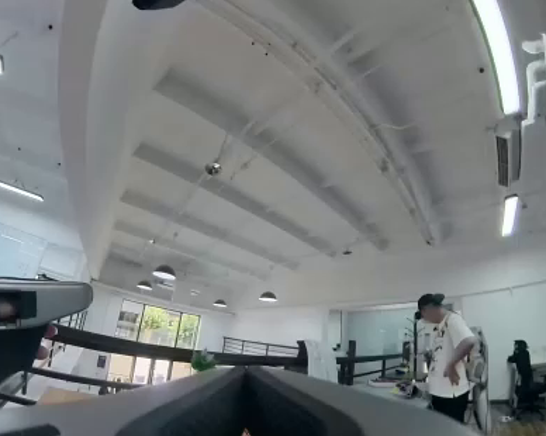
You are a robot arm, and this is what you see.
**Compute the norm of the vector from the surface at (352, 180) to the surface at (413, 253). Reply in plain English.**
The distance separating the surface at (352, 180) and the surface at (413, 253) is roughly 302 cm.

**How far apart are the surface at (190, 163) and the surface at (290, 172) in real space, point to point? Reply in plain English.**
A string stretched from the surface at (190, 163) to the surface at (290, 172) would measure 171 cm.

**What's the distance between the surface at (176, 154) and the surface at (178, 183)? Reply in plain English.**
The surface at (178, 183) lies at a distance from the surface at (176, 154) of about 77 cm.

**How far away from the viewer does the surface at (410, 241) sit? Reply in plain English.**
From the lens, the surface at (410, 241) is about 490 cm away.

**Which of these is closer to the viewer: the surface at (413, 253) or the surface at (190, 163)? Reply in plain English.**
Between the surface at (413, 253) and the surface at (190, 163), the one more in the foreground is the surface at (190, 163).

